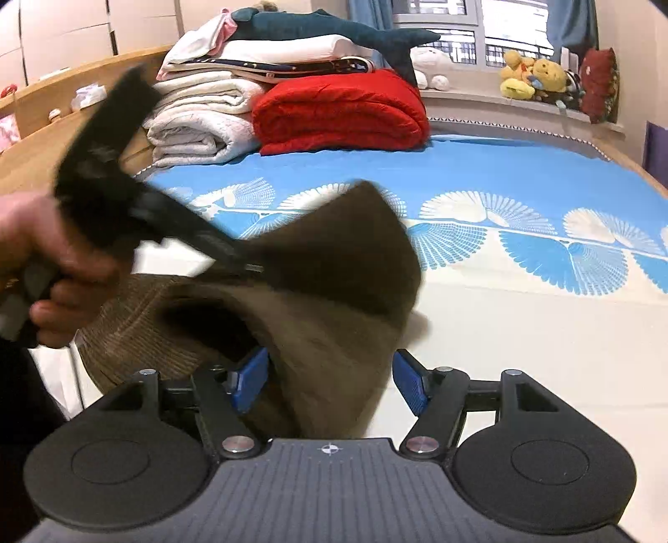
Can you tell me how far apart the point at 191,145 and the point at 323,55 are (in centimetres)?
62.0

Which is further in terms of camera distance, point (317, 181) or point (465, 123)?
point (465, 123)

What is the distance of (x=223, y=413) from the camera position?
0.224 feet

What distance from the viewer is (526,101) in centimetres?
101.4

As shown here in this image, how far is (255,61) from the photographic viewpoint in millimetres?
909

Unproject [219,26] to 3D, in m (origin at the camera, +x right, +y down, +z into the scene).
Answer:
(-0.447, -1.014, 0.863)

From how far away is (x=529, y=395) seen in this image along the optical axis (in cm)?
7.4

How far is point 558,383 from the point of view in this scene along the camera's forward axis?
0.263m

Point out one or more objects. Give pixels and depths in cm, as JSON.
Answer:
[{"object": "folded red quilt", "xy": [338, 111], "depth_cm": 85.4}, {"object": "bed", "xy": [521, 317], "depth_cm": 34.6}, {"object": "blue-and-white shell-patterned sheet", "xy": [501, 176], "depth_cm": 70.1}]

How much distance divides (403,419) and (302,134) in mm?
946

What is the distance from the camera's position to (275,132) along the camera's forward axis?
97.3 centimetres

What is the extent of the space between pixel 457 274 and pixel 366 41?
37.66 inches

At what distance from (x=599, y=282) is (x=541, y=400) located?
470mm

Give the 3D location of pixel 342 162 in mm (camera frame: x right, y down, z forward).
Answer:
(29, -352, 866)

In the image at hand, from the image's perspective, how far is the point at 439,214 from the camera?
0.570 meters

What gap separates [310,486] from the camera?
0.046 meters

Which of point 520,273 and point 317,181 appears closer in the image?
point 520,273
